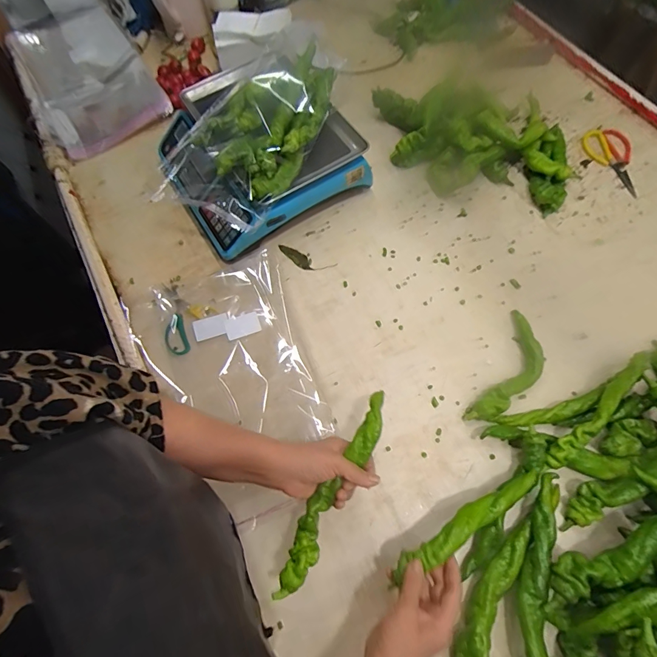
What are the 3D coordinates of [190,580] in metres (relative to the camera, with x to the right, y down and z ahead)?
(-0.092, 0.169, 0.254)

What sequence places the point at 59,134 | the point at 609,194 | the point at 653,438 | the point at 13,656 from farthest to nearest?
the point at 59,134 → the point at 609,194 → the point at 653,438 → the point at 13,656

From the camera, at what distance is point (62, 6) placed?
3.395ft

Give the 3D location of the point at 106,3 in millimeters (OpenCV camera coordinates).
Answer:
(-592, -866, 1012)

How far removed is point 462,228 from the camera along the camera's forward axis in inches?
29.42

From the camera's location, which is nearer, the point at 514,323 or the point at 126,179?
the point at 514,323

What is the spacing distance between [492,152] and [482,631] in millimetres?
791

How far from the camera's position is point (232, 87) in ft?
2.424

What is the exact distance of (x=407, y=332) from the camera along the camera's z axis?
67.0 cm

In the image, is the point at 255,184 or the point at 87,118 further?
the point at 87,118

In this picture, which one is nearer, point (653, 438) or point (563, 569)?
point (563, 569)

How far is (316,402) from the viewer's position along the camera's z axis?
61.9 cm

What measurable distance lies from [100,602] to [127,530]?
39 millimetres

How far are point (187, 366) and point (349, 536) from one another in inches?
14.86

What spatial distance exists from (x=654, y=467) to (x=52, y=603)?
26.48 inches

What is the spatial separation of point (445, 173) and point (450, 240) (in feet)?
0.478

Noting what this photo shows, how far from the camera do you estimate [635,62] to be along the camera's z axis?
5.194ft

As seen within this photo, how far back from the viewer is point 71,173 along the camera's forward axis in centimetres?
85.3

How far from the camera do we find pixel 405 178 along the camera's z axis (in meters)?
0.809

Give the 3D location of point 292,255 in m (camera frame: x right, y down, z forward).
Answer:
(-0.069, -0.143, 0.742)

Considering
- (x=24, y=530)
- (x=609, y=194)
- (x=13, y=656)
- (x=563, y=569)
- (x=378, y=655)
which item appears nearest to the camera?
(x=13, y=656)

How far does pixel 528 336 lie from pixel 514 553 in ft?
1.065

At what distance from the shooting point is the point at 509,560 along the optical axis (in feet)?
1.650
